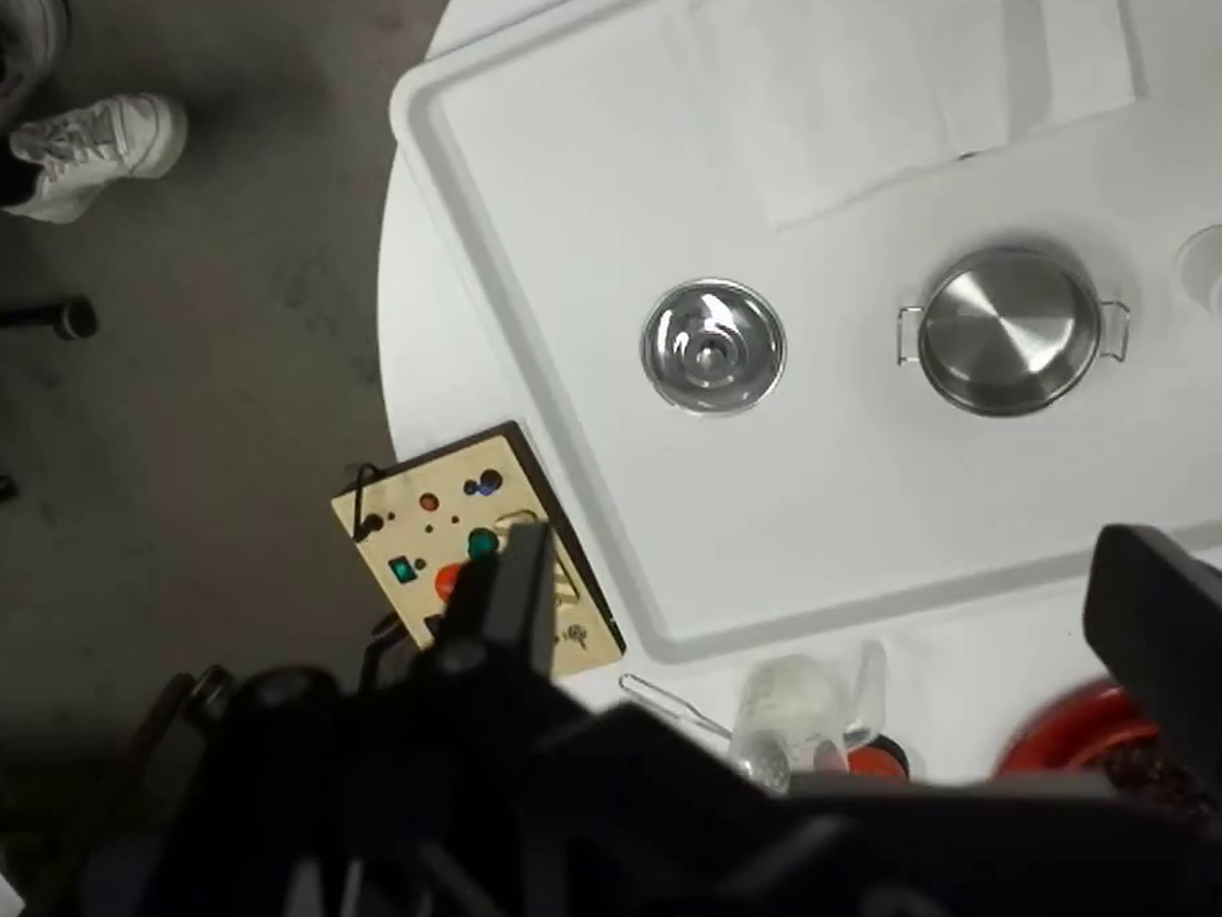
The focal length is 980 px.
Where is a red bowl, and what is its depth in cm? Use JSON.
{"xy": [1092, 721], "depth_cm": 67.9}
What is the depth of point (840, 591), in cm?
70.5
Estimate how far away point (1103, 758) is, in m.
0.655
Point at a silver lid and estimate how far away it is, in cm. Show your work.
Pixel: (712, 333)
Opposite edges: (641, 346), (784, 346)
Size in the image = 784 − 641 = 143 px
Physical size ≈ 9.4 cm
Distance from the camera = focal length × physical size ÷ size in the image = 980 × 9.4 ÷ 143 = 64.4 cm
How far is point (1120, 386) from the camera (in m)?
0.601
